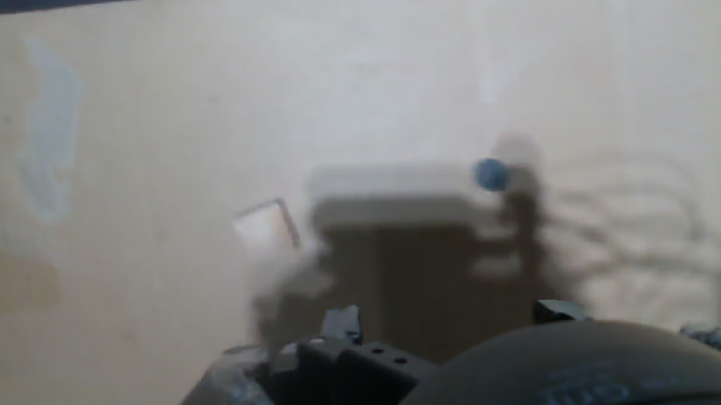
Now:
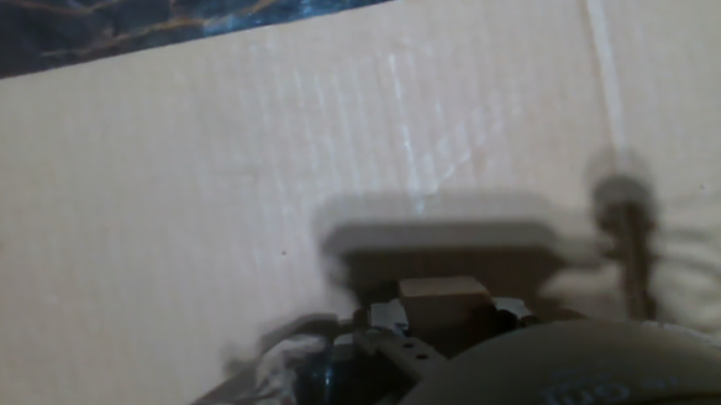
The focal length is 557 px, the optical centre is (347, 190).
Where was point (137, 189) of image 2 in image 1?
[306, 70]
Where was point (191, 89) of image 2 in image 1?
[347, 7]
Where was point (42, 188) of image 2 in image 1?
[245, 63]
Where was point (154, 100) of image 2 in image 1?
[322, 12]
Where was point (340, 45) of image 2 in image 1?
out of view
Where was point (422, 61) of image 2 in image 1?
[500, 2]
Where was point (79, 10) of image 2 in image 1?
out of view
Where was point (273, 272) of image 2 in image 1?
[387, 132]
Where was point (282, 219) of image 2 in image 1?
[396, 98]
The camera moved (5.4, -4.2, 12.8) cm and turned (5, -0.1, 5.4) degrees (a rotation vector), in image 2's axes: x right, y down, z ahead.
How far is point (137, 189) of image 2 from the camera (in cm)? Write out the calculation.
Same point in image 1: (306, 70)
Lens distortion: small
With the camera's turn undone = (306, 70) rotated by (-5, 0.1, -5.4) degrees = (299, 124)
Parallax in x = 299 − 137 = 162 px
Pixels from centre = 299 − 347 = -48 px
Depth = (focal length × move right − pixels from centre × move ahead) / parallax = (557 × 5.4 − (-48) × 12.8) / 162 = (3007.8 − (-614.4)) / 162 = 3622.2 / 162 = 22.4 cm
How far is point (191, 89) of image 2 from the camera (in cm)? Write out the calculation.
Same point in image 1: (347, 7)
Lens distortion: small
With the camera's turn undone = (347, 7) rotated by (-5, 0.1, -5.4) degrees = (333, 60)
Parallax in x = 333 − 191 = 142 px
Pixels from centre = 333 − 347 = -14 px
Depth = (focal length × move right − pixels from centre × move ahead) / parallax = (557 × 5.4 − (-14) × 12.8) / 142 = (3007.8 − (-179.2)) / 142 = 3187 / 142 = 22.4 cm
